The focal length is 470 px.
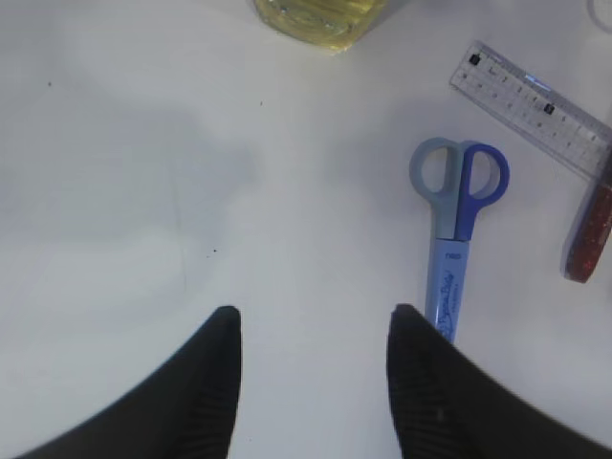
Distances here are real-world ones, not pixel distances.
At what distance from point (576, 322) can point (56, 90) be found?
311mm

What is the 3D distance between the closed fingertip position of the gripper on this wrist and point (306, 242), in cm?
13.4

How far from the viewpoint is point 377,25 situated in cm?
25.4

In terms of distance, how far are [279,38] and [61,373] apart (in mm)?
202

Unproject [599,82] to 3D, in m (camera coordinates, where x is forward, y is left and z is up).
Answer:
(0.275, -0.169, 0.076)

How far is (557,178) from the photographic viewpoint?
27.3 cm

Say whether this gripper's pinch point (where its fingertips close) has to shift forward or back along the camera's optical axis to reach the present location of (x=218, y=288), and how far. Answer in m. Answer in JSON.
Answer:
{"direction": "forward", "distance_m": 0.126}

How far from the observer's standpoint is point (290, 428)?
25.6 centimetres

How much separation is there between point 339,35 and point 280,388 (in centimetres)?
18.6

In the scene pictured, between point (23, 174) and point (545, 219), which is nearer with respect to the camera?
point (23, 174)

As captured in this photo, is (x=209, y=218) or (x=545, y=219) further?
(x=545, y=219)

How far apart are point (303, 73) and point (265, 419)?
18.6 cm

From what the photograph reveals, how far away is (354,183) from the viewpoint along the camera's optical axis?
25.6 cm

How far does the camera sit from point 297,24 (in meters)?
0.232

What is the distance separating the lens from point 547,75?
26.9 cm

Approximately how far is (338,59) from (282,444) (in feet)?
0.684

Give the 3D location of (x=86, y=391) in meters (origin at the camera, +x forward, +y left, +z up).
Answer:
(0.239, 0.110, -0.089)

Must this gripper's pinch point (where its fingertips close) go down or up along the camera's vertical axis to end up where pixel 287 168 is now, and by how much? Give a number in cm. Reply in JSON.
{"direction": "up", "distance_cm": 5.6}

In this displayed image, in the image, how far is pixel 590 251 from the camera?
0.269 metres

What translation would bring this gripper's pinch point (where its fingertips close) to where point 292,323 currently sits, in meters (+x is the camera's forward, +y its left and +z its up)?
(0.133, 0.010, -0.027)

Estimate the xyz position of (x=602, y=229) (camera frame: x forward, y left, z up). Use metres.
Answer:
(0.268, -0.167, -0.008)

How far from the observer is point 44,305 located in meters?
0.234

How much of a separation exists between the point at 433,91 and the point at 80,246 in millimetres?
202

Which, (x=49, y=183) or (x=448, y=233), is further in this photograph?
(x=448, y=233)

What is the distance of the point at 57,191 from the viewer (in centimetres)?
23.3
